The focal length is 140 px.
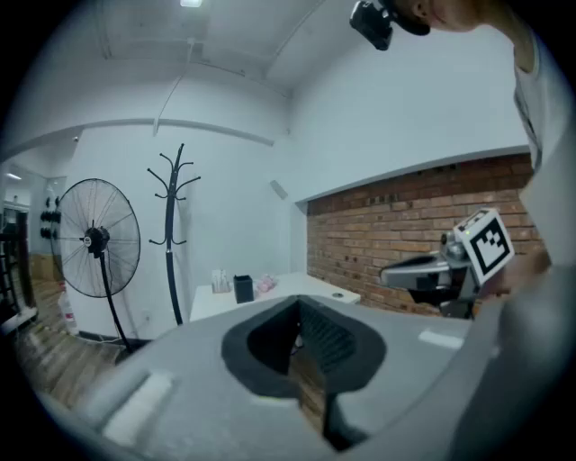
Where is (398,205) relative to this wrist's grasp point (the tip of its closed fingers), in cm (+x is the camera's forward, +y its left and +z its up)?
(55.4, -60.3, 18.2)

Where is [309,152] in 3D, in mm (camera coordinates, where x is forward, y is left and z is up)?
(1151, -155, 694)

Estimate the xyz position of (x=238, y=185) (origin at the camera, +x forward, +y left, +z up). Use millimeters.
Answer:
(1211, 515, 401)

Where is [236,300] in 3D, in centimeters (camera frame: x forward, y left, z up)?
(58.6, 27.1, -35.1)

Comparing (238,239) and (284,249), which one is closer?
(238,239)

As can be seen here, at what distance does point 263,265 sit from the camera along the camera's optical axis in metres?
1.314

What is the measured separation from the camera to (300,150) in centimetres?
127.2

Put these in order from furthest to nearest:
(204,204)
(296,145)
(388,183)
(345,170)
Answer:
(296,145) > (204,204) > (345,170) > (388,183)

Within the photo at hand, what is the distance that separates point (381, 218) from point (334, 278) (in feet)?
1.987

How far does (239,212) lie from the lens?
3.984 feet

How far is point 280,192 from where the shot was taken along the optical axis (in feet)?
4.538

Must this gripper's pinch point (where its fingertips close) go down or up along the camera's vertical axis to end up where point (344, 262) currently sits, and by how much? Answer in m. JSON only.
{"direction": "down", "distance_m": 0.213}

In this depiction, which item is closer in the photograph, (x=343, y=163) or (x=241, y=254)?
(x=343, y=163)

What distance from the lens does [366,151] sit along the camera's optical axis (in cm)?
69.0

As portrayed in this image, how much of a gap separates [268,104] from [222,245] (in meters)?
1.733

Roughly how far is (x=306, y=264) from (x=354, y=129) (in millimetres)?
1258

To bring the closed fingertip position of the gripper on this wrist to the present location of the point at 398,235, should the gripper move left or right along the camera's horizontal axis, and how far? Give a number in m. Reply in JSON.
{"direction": "right", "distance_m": 0.600}

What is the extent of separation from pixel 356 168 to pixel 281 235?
3.161 feet

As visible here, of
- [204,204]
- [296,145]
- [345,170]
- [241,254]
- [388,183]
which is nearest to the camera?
[388,183]

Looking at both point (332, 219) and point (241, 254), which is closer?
point (332, 219)

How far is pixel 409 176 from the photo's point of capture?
0.597 meters

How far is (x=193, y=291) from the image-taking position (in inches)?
37.58

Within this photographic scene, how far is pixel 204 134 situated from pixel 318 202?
1297 mm

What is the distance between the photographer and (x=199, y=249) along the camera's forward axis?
1.010m

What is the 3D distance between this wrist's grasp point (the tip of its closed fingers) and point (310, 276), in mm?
973

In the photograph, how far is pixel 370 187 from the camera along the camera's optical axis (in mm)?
820

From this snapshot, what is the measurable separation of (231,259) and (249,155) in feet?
3.465
